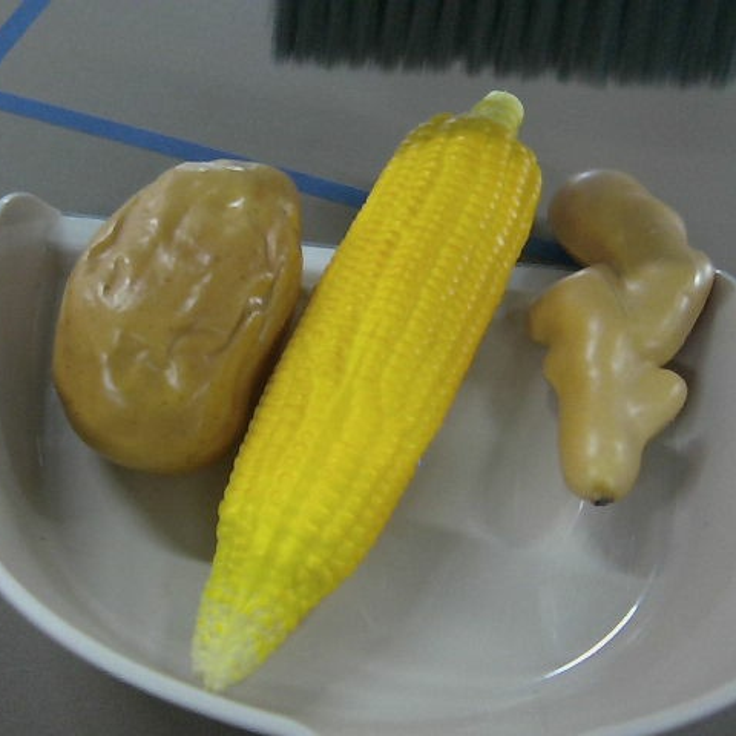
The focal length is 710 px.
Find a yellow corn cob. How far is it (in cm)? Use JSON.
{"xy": [367, 379], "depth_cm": 18.0}
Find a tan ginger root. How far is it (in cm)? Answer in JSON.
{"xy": [618, 318], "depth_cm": 21.6}
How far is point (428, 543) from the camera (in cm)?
20.4
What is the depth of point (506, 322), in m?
0.25
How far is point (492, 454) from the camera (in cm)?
22.2
